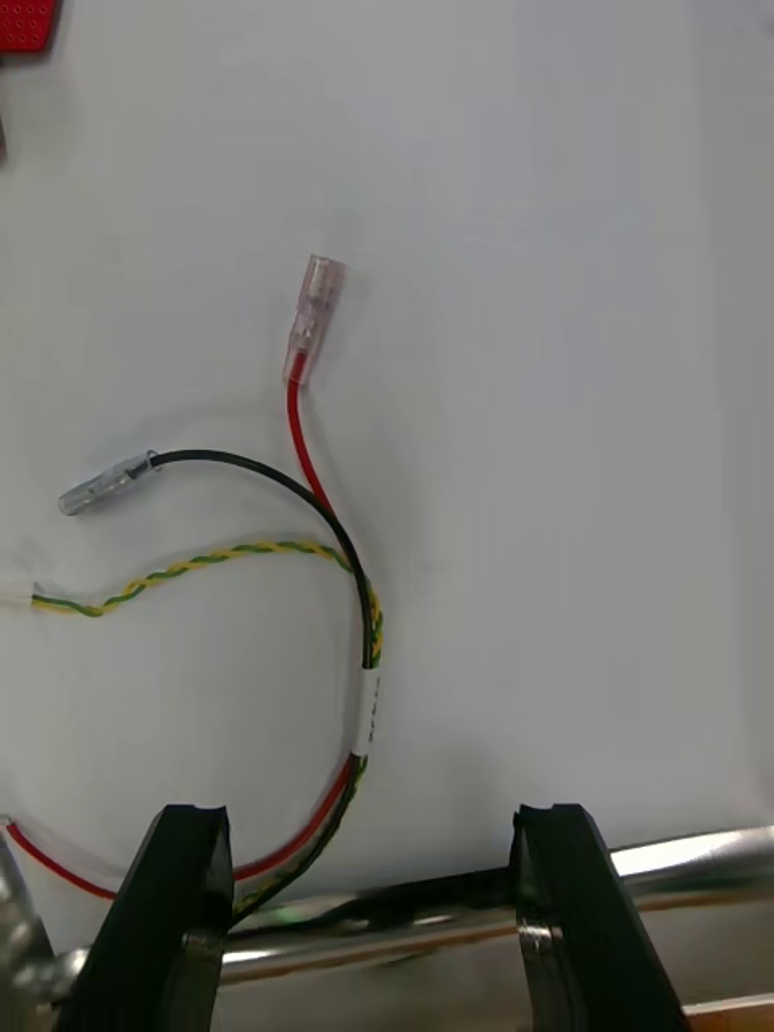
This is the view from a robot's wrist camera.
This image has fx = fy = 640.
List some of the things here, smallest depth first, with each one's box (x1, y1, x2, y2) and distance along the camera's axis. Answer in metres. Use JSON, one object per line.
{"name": "wire harness", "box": [5, 255, 384, 924], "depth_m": 0.119}
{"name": "shiny metal tube", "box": [37, 826, 774, 997], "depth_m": 0.162}

